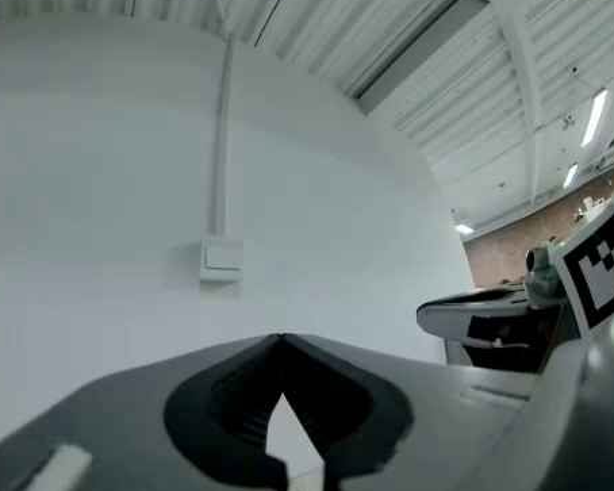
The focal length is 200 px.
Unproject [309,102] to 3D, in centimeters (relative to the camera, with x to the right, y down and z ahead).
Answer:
(2.4, -72.9, 90.5)

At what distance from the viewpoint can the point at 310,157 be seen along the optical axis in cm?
71.0

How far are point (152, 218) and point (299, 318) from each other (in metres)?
0.390

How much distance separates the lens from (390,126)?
5.309 ft

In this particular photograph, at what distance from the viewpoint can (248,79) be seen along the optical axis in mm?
699

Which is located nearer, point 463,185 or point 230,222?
point 230,222

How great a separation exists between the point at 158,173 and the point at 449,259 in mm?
1573

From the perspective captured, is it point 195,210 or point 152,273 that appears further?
point 195,210

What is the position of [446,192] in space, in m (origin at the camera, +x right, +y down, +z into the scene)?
(2.349, -0.850, 3.042)

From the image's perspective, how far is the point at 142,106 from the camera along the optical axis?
388mm

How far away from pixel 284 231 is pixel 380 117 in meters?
1.493

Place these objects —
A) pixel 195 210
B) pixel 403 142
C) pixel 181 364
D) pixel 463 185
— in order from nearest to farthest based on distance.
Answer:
pixel 181 364 < pixel 195 210 < pixel 403 142 < pixel 463 185

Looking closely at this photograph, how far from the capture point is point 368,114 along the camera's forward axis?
4.361 feet

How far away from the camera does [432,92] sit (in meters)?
1.322

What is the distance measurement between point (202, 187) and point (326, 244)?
37.1 centimetres

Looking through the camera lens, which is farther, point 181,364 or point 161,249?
point 161,249

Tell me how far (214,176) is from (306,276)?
343 mm

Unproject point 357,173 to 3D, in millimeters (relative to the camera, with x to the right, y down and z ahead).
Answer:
(230, -318, 874)

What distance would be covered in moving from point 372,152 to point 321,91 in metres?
0.496

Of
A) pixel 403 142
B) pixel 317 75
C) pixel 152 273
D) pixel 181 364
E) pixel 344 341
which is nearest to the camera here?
pixel 181 364

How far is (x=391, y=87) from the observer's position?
1.181 m

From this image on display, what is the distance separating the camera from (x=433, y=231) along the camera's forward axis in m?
1.206

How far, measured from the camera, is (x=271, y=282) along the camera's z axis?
17.84 inches
